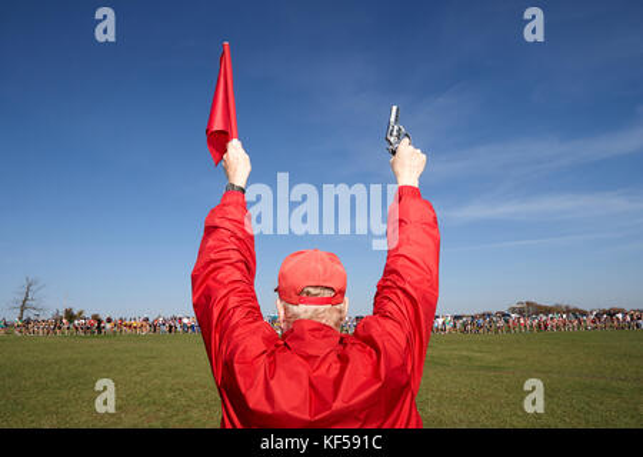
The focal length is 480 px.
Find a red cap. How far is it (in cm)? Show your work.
Location: (312, 276)
Opposite edges: (279, 279), (345, 274)
Span in pixels = √((345 - 279)² + (279 - 274)²) = 66 px
Actual span ≈ 15.9 cm
Distance = focal length · actual span / span in pixels = 480 · 15.9 / 66 = 115.6 cm
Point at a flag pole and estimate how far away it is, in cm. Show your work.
Location: (230, 92)
Opposite edges: (226, 42), (235, 137)
Span in pixels = √((235 - 226)² + (137 - 42)²) = 95 px
Actual span ≈ 29.2 cm
Distance = focal length · actual span / span in pixels = 480 · 29.2 / 95 = 147.5 cm
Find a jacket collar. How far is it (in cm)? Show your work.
Location: (310, 337)
Opposite edges: (282, 336), (340, 339)
Span in pixels = √((340 - 282)² + (339 - 336)²) = 58 px
Actual span ≈ 13.0 cm
Distance = focal length · actual span / span in pixels = 480 · 13.0 / 58 = 107.6 cm
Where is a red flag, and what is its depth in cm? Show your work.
Location: (222, 110)
Opposite edges: (217, 163), (227, 43)
Span in pixels = √((227 - 217)² + (163 - 43)²) = 120 px
Actual span ≈ 37.0 cm
Distance = focal length · actual span / span in pixels = 480 · 37.0 / 120 = 148.0 cm
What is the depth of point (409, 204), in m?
1.19
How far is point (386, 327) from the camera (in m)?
1.05
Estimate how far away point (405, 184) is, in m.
1.24
